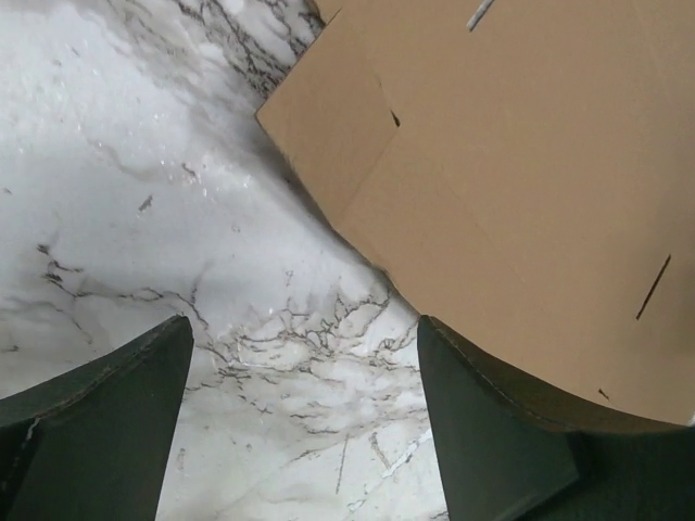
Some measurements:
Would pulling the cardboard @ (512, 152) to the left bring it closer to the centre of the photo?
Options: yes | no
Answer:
yes
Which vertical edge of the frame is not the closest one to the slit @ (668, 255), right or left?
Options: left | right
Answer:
left
